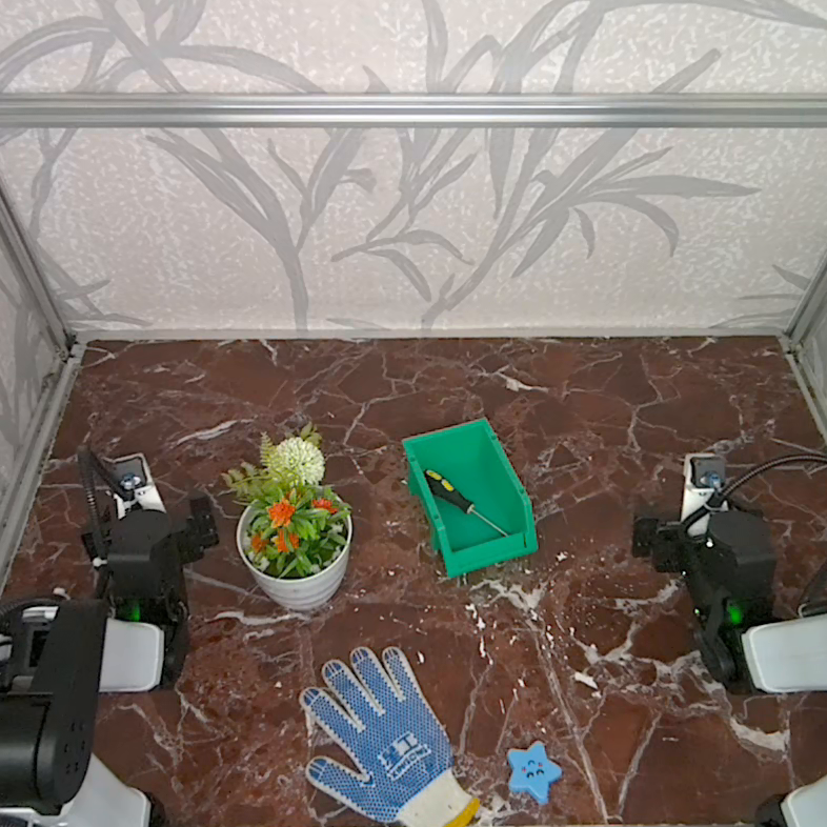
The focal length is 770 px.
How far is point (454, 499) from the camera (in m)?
1.028
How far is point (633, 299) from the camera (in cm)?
124.1
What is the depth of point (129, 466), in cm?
81.6
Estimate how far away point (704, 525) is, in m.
0.756
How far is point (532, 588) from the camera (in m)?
0.961
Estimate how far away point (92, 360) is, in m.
1.212
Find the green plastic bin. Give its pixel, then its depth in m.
(467, 489), 1.053 m
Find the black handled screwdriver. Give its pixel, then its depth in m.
(444, 487), 1.030 m
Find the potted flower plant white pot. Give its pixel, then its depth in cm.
(293, 533), 82.4 cm
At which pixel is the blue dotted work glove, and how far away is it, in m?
(406, 777), 0.818 m
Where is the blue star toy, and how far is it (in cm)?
(533, 770), 81.1 cm
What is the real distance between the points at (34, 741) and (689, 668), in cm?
71.7
